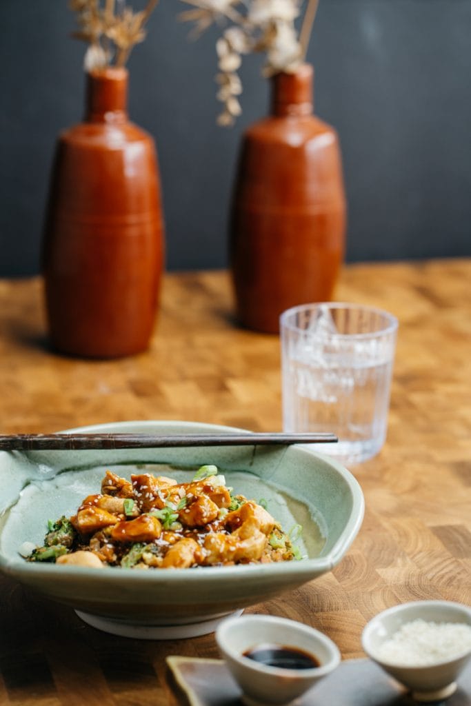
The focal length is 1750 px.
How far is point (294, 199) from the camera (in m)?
1.50
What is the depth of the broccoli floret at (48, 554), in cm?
99.4
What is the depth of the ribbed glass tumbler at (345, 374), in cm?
123.8
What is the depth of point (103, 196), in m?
1.43
